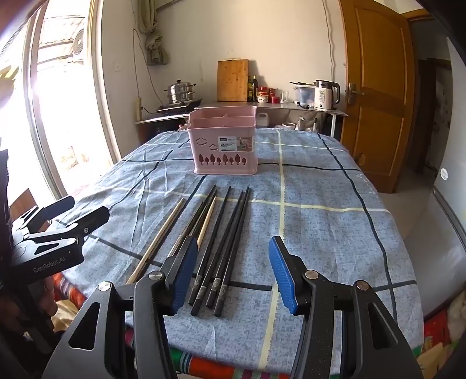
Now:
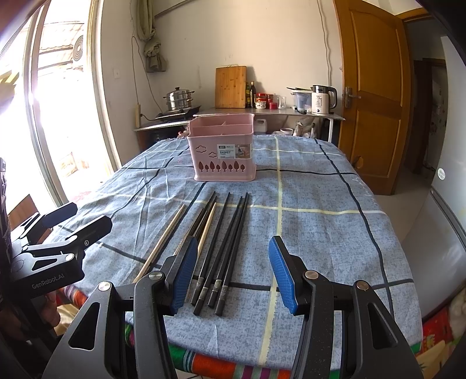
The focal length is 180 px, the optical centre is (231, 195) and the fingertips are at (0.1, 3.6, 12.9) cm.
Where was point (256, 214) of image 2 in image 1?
[258, 209]
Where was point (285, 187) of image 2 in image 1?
[288, 182]
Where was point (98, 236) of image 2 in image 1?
[97, 224]
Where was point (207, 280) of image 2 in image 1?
[206, 278]
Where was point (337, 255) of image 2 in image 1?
[342, 254]
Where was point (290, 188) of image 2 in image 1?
[293, 183]
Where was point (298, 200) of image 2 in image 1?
[301, 195]
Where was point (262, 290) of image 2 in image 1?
[263, 290]
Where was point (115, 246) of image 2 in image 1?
[111, 242]
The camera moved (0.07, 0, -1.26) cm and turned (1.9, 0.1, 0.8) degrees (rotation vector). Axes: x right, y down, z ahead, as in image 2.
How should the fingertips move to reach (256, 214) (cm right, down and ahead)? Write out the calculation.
Match in image 1: (258, 209)
Lens distortion: small
Without the rotation = (258, 209) rotated by (-1.9, -0.1, -0.8) degrees = (258, 215)
Parallax in x = 258 − 256 = 2 px, too small to triangulate
Estimated depth ≈ 30.4 cm
Right of the camera = (x − centre x) × depth / focal length = (256 − 231) × 30.4 / 180 = 4.2 cm
Down from the camera = (y − centre y) × depth / focal length = (214 − 195) × 30.4 / 180 = 3.2 cm
From the fingertips = (right, down, depth) − fingertips = (4.2, 3.2, 30.4) − (0.1, 3.6, 12.9) = (4.1, -0.4, 17.5) cm
If I closed now, would that point be between the fingertips? no
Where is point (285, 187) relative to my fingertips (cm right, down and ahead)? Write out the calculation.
Match in image 1: (288, 182)
Lens distortion: small
Without the rotation = (288, 182) rotated by (-1.9, -0.1, -0.8) degrees = (287, 187)
Parallax in x = 287 − 285 = 2 px, too small to triangulate
Estimated depth ≈ 36.4 cm
Right of the camera ≈ 11.1 cm
Down from the camera ≈ -1.8 cm
From the fingertips = (right, down, depth) − fingertips = (11.1, -1.8, 36.4) − (0.1, 3.6, 12.9) = (11.0, -5.4, 23.5) cm
If I closed now, would that point be between the fingertips? no
